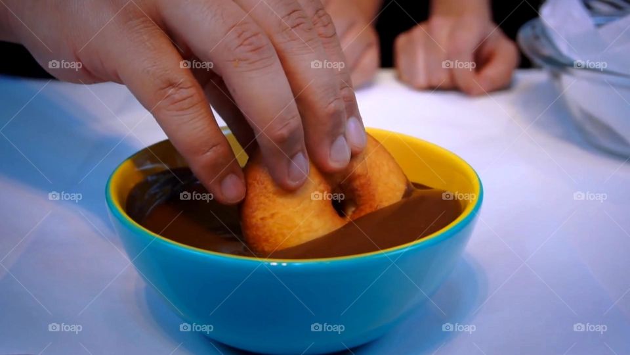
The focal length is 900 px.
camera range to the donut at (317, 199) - 14.6 in.
